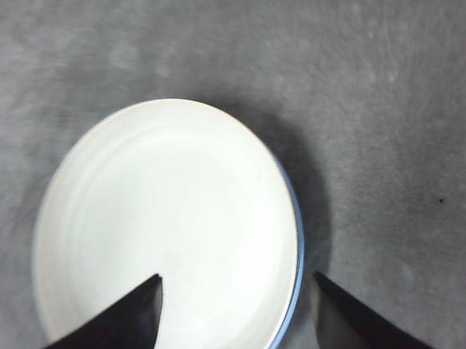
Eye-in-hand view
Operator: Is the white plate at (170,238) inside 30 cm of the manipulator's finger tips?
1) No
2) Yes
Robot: 2
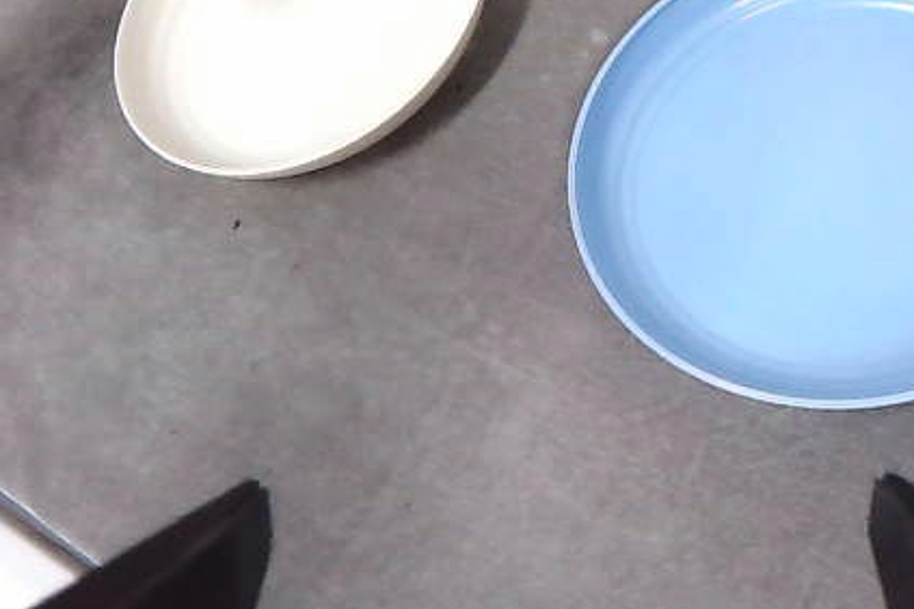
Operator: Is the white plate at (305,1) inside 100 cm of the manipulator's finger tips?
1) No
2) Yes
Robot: 2
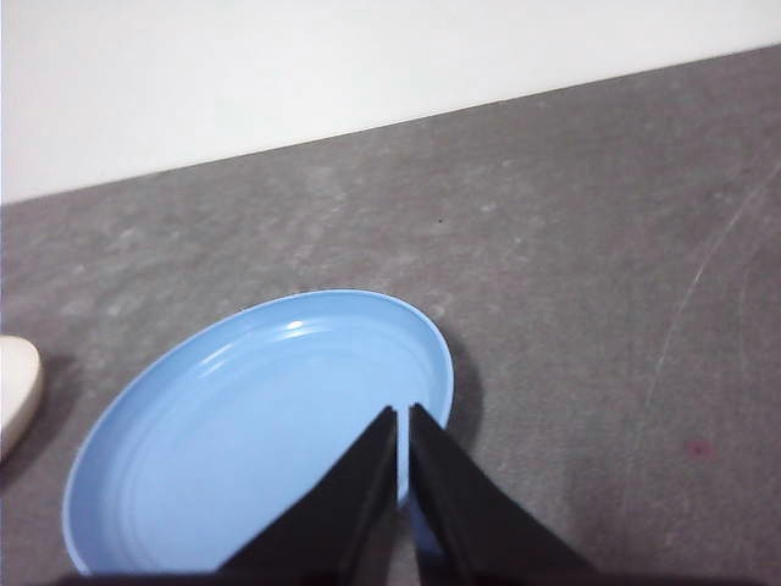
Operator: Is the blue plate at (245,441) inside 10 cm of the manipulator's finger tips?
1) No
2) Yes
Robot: 1
